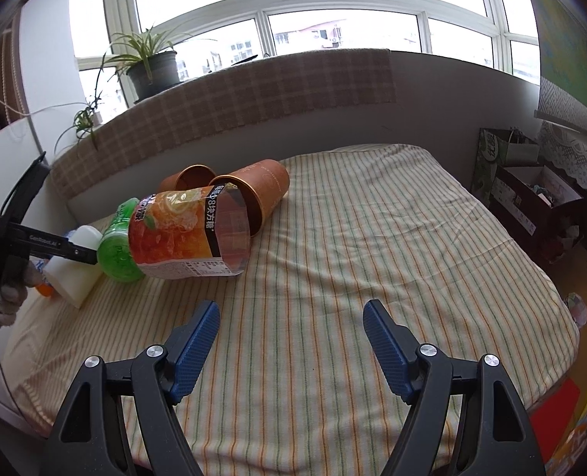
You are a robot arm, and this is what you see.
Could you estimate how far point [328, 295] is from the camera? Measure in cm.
17.6 cm.
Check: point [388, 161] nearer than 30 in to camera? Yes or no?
Yes.
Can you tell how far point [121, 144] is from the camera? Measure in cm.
41.2 cm.
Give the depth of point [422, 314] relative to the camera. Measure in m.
0.144 m.
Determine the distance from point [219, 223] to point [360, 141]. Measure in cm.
41.7 cm.
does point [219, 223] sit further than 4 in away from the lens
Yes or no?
Yes.
